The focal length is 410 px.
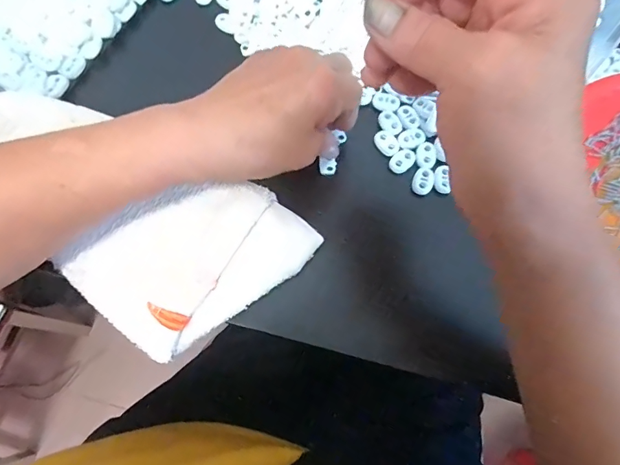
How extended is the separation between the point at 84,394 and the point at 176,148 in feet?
3.11

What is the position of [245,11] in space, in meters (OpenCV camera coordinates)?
(-0.057, -0.194, 0.357)

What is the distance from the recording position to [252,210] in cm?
28.1

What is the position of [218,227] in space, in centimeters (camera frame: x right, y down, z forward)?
(-6.1, -0.3, 27.2)

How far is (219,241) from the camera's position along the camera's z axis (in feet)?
0.89

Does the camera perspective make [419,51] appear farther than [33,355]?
No

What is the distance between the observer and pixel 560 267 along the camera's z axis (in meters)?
0.16

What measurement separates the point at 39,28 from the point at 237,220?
9.53 inches

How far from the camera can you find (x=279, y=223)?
0.28m

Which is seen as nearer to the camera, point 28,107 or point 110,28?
point 28,107

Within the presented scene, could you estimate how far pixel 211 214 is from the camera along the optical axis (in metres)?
0.27

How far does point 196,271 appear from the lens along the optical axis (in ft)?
0.87

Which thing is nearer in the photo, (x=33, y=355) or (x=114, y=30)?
(x=114, y=30)

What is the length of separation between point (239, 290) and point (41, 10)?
11.55 inches

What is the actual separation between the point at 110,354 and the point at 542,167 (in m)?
1.04

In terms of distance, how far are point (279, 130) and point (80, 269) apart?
167 millimetres

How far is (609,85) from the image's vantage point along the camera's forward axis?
33.6 centimetres

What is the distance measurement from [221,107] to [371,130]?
0.14 metres

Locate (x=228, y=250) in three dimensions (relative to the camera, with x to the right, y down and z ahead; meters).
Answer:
(-0.054, 0.012, 0.272)

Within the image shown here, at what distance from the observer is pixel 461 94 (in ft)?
0.51

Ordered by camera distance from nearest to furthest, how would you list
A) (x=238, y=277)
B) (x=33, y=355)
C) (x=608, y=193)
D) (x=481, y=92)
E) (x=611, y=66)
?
(x=481, y=92) < (x=238, y=277) < (x=608, y=193) < (x=611, y=66) < (x=33, y=355)

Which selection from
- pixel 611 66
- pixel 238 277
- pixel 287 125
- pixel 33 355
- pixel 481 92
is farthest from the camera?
pixel 33 355

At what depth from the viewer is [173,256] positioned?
267mm
